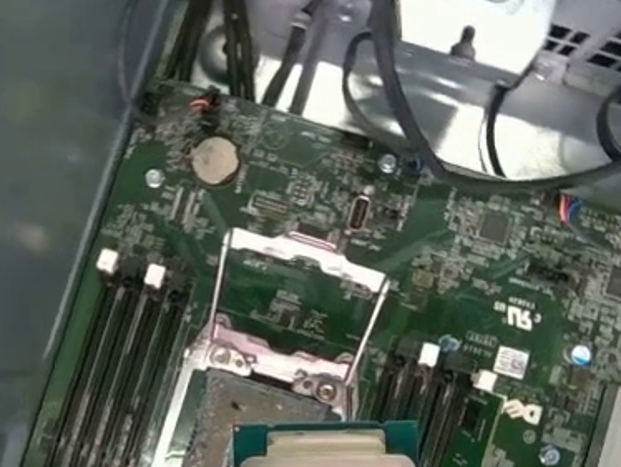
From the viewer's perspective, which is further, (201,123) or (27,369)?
(201,123)

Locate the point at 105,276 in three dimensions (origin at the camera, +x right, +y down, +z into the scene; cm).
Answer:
(-8.4, 1.8, 26.7)

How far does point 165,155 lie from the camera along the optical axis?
28.7 centimetres

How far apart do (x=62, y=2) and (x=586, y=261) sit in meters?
0.225

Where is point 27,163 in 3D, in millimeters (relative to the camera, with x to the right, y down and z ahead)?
(-89, -22, 206)

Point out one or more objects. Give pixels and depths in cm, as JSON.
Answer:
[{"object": "cpu cover", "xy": [306, 286], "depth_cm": 28.0}]

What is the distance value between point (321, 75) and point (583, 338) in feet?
0.534

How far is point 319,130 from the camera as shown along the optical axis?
288 millimetres

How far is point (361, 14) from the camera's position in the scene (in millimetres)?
307

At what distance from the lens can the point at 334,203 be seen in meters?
0.285

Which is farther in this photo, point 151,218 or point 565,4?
point 151,218

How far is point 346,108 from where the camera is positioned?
0.995 feet

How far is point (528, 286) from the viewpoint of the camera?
0.282 metres

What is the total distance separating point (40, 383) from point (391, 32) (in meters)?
0.196

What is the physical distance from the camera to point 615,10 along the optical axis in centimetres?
25.5

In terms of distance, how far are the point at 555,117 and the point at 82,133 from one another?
0.205 meters

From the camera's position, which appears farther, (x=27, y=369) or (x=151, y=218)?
(x=151, y=218)

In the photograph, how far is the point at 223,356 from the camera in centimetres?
26.9
